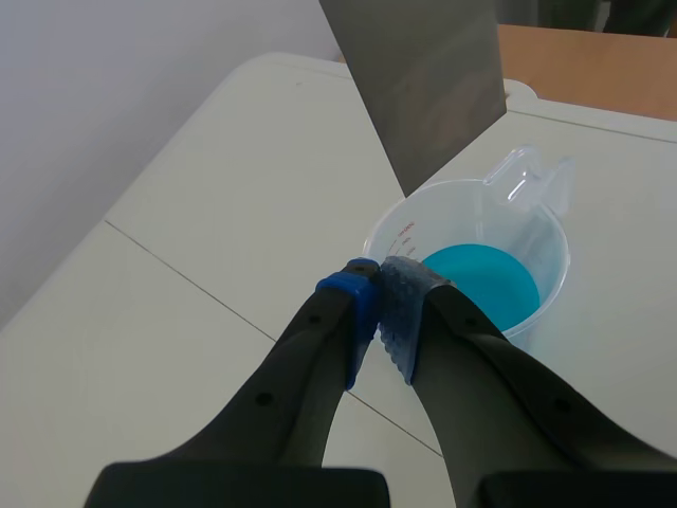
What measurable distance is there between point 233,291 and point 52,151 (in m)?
0.358

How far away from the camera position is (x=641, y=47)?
0.553 meters

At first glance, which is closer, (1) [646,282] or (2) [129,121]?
(1) [646,282]

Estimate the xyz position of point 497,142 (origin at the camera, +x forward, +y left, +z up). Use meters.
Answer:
(0.323, -0.121, 0.093)

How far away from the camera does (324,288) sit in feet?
0.311

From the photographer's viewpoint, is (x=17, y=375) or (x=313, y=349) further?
(x=17, y=375)

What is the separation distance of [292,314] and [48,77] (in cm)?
43.5

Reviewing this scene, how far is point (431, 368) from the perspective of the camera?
8.8cm

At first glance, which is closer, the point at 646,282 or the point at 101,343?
the point at 646,282

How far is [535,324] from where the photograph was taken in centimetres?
24.9

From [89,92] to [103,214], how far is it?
0.161 meters

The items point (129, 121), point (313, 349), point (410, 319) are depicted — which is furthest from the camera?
point (129, 121)

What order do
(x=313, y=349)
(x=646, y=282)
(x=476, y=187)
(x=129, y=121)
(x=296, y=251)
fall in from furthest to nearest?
(x=129, y=121) > (x=296, y=251) > (x=646, y=282) > (x=476, y=187) > (x=313, y=349)

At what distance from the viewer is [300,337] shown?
0.076m

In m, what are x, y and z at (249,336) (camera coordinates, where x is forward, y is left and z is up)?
(0.315, 0.070, -0.056)

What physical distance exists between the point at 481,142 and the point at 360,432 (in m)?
0.235

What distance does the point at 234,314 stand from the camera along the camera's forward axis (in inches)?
12.93

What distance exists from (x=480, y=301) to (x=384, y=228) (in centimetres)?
7.9

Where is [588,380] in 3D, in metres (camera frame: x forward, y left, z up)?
(0.227, -0.136, -0.065)

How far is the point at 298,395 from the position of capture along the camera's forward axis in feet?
0.205

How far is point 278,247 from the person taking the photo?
1.137 ft

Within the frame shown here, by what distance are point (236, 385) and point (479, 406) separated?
0.844 feet

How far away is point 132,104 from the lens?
1.849ft
